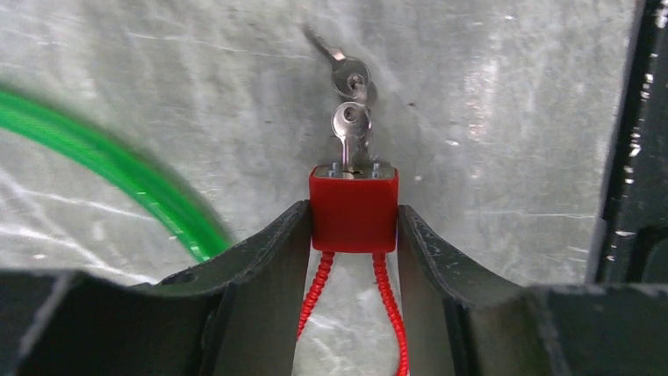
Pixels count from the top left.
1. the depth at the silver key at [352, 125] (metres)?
It's about 0.144 metres away.
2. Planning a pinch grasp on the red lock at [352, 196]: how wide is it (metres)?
It's about 0.032 metres across.
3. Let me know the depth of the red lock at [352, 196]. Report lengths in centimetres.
Close to 13.9 centimetres.
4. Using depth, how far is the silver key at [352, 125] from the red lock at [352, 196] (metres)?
roughly 0.027 metres
